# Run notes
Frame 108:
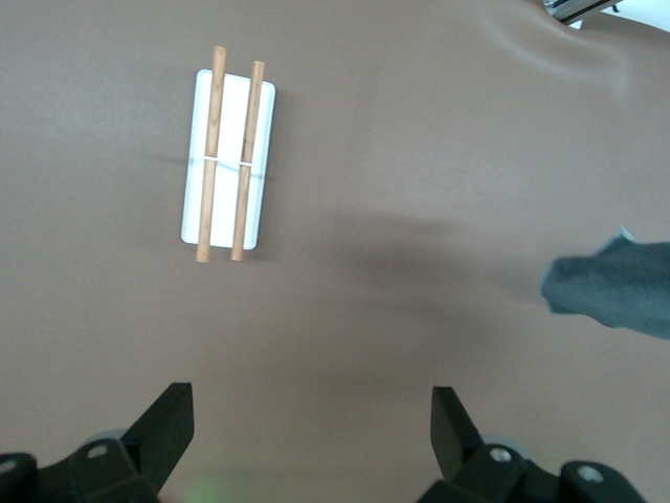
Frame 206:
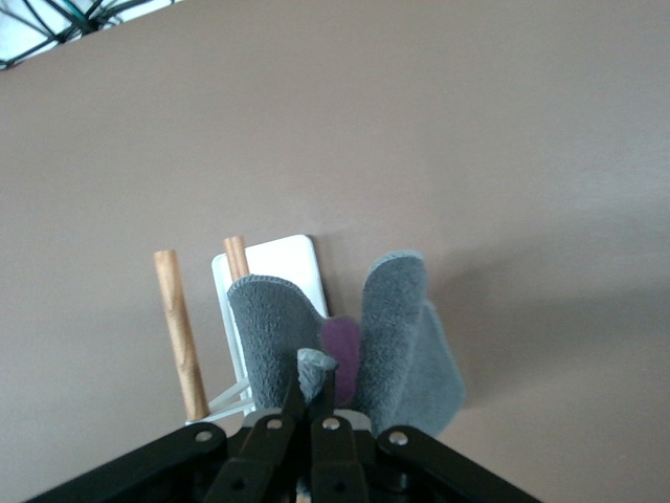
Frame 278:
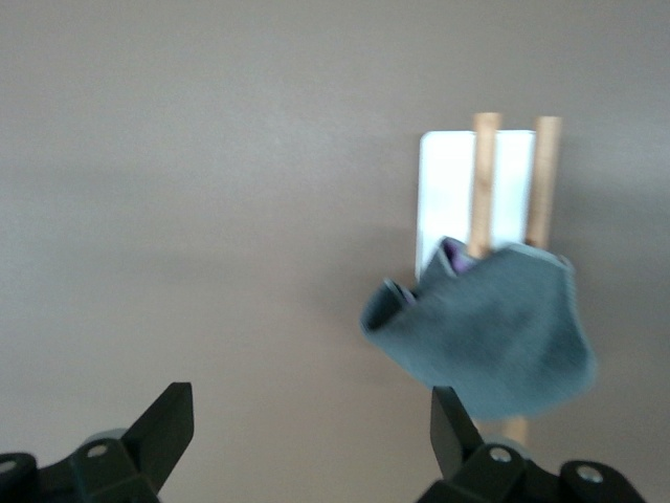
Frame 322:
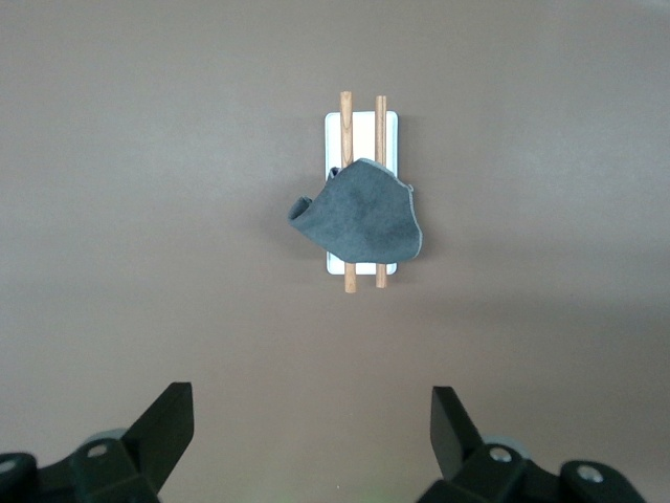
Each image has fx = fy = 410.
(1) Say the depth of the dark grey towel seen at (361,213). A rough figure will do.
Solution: Around 49 cm.
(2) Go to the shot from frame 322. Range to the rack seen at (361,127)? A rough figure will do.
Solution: Around 59 cm.
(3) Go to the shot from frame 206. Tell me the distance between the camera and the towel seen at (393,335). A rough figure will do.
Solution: Around 16 cm.
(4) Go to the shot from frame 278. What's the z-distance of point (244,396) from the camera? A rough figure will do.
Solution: Around 46 cm.
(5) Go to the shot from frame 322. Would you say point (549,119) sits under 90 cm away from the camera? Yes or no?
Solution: Yes.
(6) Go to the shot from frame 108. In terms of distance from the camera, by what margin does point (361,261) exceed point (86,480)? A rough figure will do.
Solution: Around 56 cm.
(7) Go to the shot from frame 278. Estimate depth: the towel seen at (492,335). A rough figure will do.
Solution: Around 27 cm.
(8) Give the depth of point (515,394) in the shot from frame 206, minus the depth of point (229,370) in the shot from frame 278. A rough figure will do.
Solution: -12 cm.
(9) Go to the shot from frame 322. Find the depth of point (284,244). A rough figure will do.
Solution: Around 63 cm.
